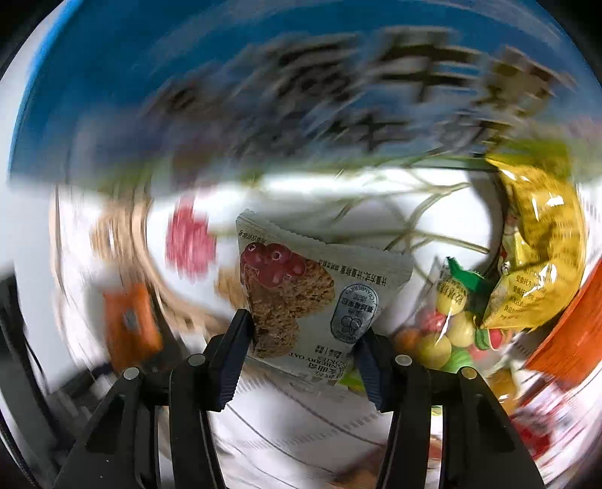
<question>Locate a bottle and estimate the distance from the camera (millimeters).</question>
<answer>can't see any bottle</answer>
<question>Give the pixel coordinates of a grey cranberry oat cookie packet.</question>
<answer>column 312, row 297</answer>
